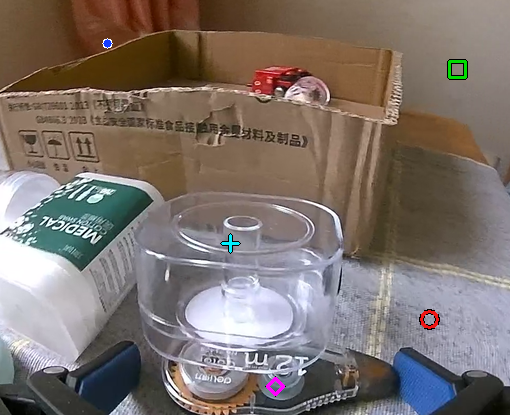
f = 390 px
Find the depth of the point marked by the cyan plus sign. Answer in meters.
0.121 meters
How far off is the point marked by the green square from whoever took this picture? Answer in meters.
0.730 meters
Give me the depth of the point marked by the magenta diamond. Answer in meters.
0.115 meters
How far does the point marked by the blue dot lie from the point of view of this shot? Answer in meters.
0.669 meters
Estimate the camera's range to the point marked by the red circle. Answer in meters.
0.160 meters
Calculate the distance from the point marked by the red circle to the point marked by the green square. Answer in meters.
0.759 meters
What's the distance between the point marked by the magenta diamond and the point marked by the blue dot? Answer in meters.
0.731 meters
